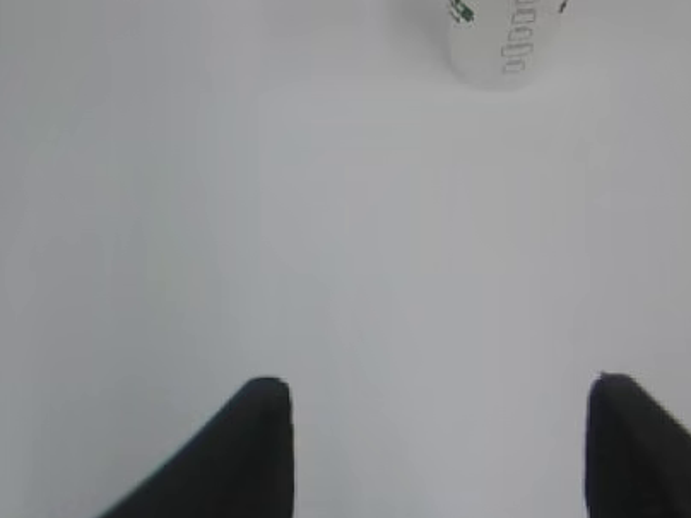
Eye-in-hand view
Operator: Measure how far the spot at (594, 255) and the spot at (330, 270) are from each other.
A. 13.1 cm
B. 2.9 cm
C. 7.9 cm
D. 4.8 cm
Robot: A
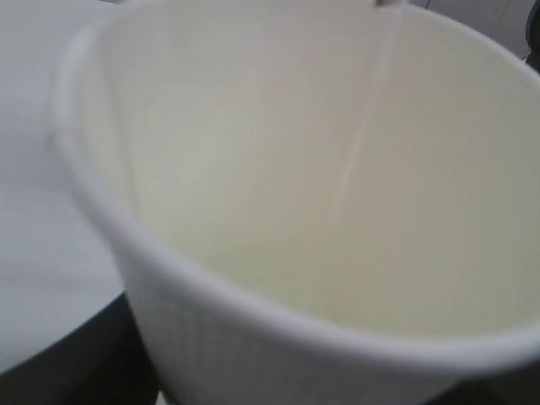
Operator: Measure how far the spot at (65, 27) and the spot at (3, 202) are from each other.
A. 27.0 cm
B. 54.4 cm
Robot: A
